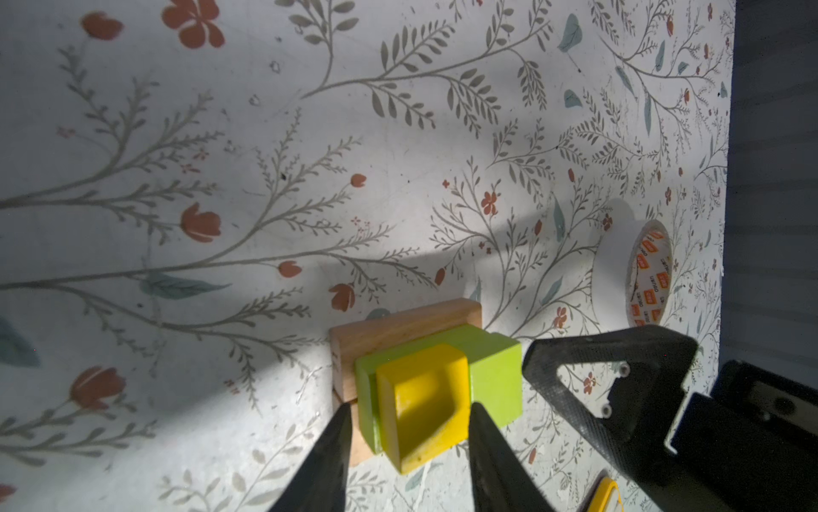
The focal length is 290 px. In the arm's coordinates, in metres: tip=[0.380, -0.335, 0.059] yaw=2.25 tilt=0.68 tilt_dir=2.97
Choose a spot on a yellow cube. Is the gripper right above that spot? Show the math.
Yellow cube: at (423, 399)
Spot straight below the gripper: (407, 423)
Gap right in the image ≈ 0.005 m
Gap up in the image ≈ 0.006 m
Image right, in the arm's axes = (cos(yaw), sin(yaw)) = (cos(2.25), sin(2.25)) = (-0.628, 0.778)
Image up, in the arm's axes = (-sin(yaw), cos(yaw)) = (-0.778, -0.628)
Move = gap right · image right + gap up · image up = 0.005 · (-0.628, 0.778) + 0.006 · (-0.778, -0.628) = (-0.008, 0.000) m
Goal = tip + move = (0.380, -0.335) + (-0.008, 0.000) = (0.372, -0.335) m
Length of the move = √((-0.008)² + 0.000²) = 0.008 m
Lined up (within 0.02 m)? 0.008 < 0.02, so yes
